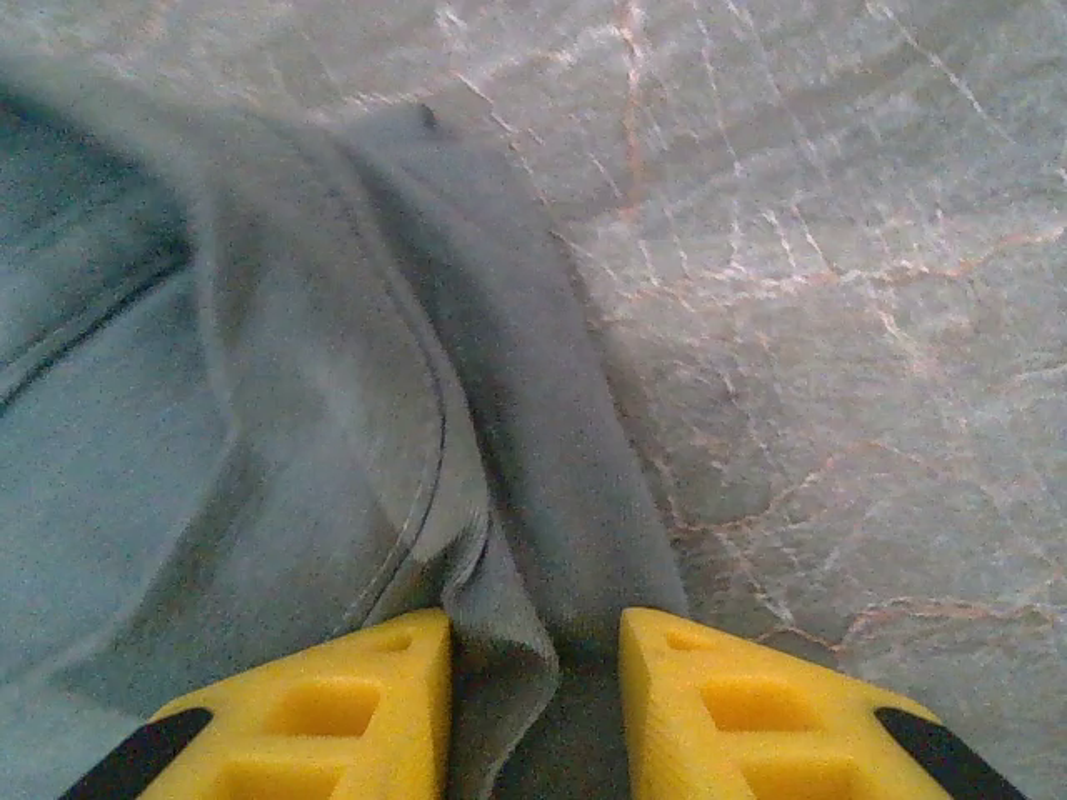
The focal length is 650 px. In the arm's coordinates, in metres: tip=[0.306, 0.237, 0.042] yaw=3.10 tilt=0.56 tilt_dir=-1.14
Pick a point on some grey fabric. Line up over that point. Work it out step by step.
Grey fabric: pixel (309, 412)
Spot straight below the gripper: (566, 612)
Gap right in the image ≈ -0.043 m
Gap up in the image ≈ 0.032 m
Image right, in the arm's axes = (cos(yaw), sin(yaw)) = (cos(3.10), sin(3.10)) = (-0.999, 0.042)
Image up, in the arm's axes = (-sin(yaw), cos(yaw)) = (-0.042, -0.999)
Move = gap right × image right + gap up × image up = -0.043 × (-0.999, 0.042) + 0.032 × (-0.042, -0.999) = (0.042, -0.034) m
Goal = tip + move = (0.306, 0.237) + (0.042, -0.034) = (0.348, 0.203) m
Length of the move = √(0.042² + (-0.034)²) = 0.054 m
Lined up before moving (within 0.02 m)? 0.054 ≥ 0.02, so no
